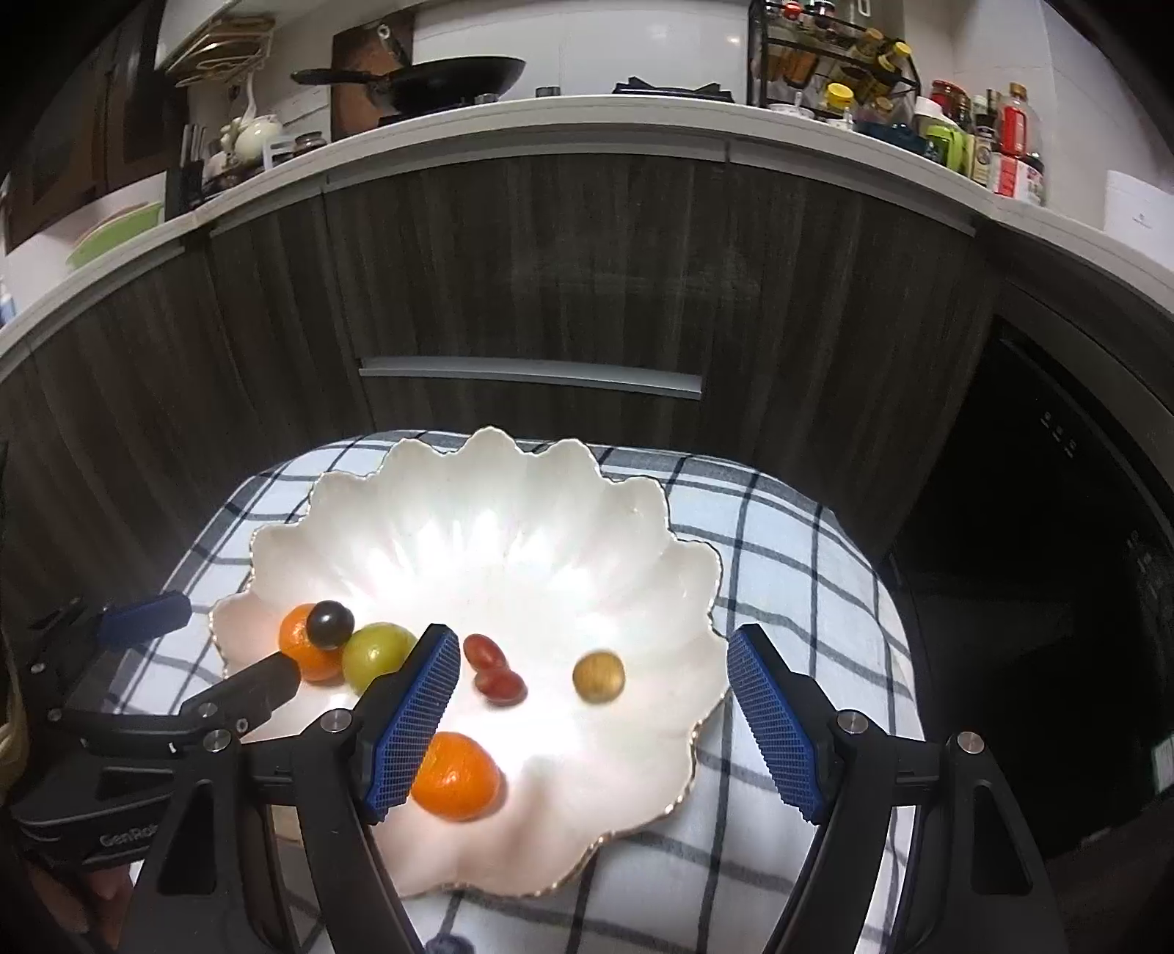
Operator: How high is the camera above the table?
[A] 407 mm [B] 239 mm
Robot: [B]
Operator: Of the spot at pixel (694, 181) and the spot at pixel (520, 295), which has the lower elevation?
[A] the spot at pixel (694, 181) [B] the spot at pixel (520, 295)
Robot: [B]
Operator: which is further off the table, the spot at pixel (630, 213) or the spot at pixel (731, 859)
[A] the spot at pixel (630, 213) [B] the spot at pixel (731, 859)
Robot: [A]
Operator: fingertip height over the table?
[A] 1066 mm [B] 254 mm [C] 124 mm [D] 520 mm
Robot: [C]
